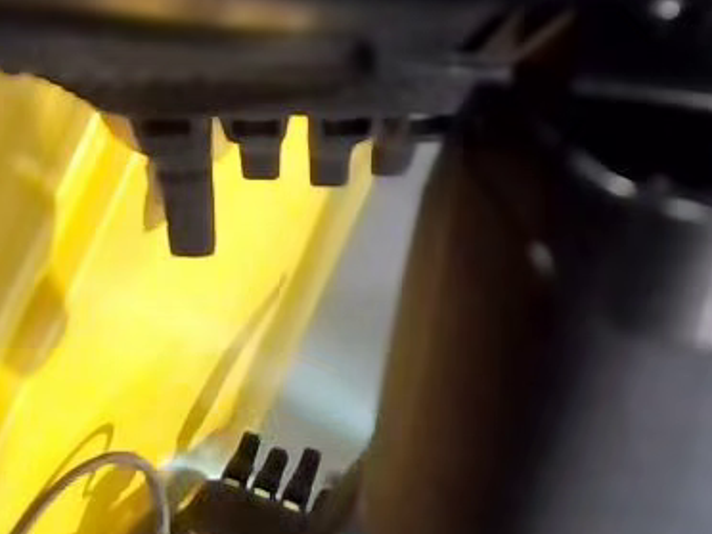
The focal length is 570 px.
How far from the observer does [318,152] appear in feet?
0.385

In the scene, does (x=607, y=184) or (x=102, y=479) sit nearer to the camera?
(x=607, y=184)

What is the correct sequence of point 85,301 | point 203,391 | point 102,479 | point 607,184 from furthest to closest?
1. point 203,391
2. point 102,479
3. point 85,301
4. point 607,184

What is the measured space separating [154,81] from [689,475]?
0.065 m

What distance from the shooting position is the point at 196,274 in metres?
0.235

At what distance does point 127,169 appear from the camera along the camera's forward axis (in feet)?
0.463

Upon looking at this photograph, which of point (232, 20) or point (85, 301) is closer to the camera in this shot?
point (232, 20)

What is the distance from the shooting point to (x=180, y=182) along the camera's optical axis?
0.355 ft

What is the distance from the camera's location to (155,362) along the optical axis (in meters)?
0.236

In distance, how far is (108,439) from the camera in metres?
0.223

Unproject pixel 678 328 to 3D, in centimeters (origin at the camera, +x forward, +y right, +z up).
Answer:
(4.9, 2.6, -0.5)

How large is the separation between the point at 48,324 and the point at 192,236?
0.051 m

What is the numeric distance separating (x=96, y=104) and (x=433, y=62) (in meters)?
0.046

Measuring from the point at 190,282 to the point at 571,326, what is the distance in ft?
0.657

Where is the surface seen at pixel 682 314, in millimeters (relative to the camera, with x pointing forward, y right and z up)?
(48, 26, -4)

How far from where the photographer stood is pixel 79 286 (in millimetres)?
148

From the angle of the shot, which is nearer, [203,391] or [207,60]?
[207,60]

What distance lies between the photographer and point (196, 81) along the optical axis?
61 millimetres

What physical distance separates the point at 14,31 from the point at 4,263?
92 millimetres

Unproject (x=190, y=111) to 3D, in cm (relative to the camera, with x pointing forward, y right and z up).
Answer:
(7.6, -2.3, 2.2)

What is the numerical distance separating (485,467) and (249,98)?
0.048 metres

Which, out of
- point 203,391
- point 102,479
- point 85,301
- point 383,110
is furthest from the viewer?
point 203,391

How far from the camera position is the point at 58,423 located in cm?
17.7
